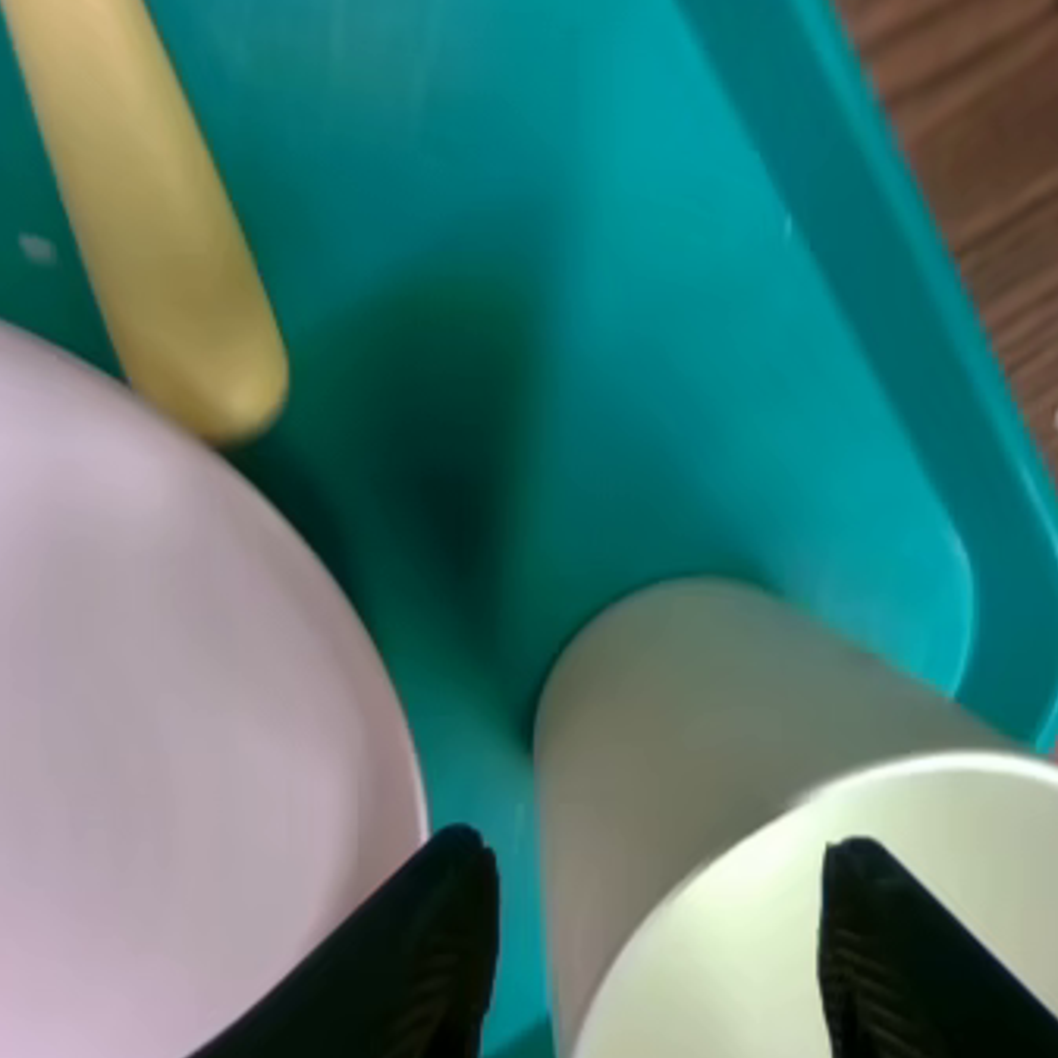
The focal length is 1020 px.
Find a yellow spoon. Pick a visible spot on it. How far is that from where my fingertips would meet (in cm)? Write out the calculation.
Where the fingertips would meet: pixel (651, 878), depth ~ 9.5 cm
Yellow spoon: pixel (196, 337), depth ~ 14.5 cm
Forward = object depth - fingertip depth = 14.5 - 9.5 = 5.0 cm
Right of the fingertips ~ -6.5 cm
Down from the fingertips ~ -5.9 cm
Total distance = sqrt(forward**2 + right**2 + down**2) = sqrt(5.0**2 + (-6.5)**2 + (-5.9)**2) = 10.1 cm
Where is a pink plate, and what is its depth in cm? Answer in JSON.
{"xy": [42, 783], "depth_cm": 16.2}
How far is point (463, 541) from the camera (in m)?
0.173
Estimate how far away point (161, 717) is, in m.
0.163
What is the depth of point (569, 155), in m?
0.159
